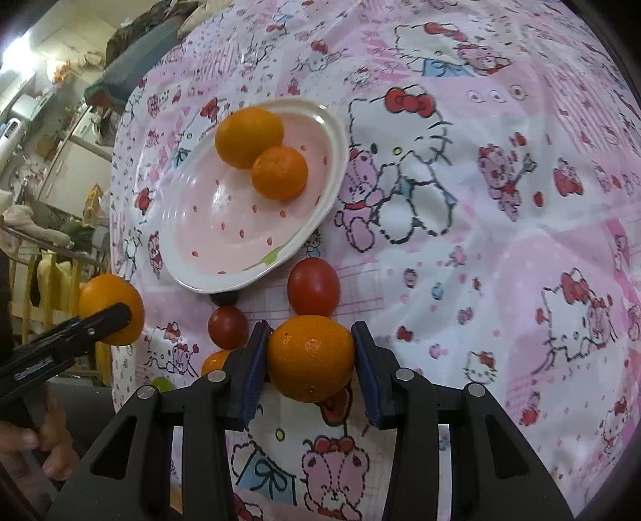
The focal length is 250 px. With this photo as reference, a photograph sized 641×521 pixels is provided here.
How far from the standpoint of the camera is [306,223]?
0.159m

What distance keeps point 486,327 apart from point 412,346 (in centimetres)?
4.3

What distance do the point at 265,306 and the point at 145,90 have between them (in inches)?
20.08

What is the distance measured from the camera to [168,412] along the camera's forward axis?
0.199ft

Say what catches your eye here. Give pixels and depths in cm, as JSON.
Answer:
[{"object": "small orange fruit", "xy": [214, 363], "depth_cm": 15.1}, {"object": "mandarin", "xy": [311, 357], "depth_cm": 9.7}, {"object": "plate", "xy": [192, 249], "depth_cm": 21.4}]

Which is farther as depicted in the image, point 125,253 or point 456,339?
point 125,253

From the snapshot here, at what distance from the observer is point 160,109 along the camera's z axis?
13.42 inches

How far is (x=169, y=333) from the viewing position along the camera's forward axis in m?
0.209

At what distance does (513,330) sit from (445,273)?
2.01 inches

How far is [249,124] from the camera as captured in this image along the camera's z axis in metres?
0.174

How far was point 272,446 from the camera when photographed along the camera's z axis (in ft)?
0.448

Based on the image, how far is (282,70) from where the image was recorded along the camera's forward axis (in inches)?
8.94

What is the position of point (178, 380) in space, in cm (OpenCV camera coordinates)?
(-12.6, 10.7, 19.2)

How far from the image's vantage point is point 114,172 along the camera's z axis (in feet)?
1.111

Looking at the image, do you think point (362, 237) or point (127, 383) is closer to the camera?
point (362, 237)

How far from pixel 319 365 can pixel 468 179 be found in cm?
14.0

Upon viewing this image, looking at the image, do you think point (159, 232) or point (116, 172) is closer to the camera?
point (159, 232)

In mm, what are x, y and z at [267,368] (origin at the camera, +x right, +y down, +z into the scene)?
(-20, 46, 105)
